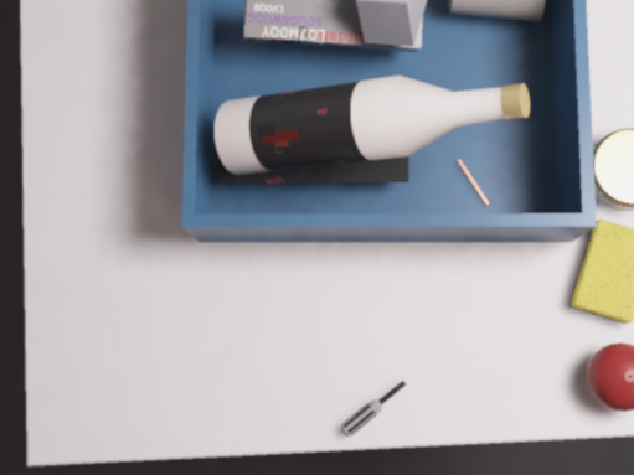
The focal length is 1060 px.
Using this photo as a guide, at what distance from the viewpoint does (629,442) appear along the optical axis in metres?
1.919

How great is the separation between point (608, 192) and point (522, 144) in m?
0.105

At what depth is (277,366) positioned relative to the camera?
114.3cm

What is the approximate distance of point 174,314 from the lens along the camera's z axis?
1.154 metres

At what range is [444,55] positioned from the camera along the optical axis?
118.0 cm

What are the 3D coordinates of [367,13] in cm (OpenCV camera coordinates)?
(5.1, -22.3, 105.4)

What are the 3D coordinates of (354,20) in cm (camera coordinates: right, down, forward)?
(3.9, -22.6, 110.2)

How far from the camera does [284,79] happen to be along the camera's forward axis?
1.183m

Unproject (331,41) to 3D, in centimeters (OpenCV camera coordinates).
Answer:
(1.6, -20.4, 110.2)

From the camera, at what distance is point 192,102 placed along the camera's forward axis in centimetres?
106.2

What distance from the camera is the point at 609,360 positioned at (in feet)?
3.535

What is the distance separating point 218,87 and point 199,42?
115 mm

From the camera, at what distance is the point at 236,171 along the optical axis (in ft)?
3.506

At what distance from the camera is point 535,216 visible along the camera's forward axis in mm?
1035
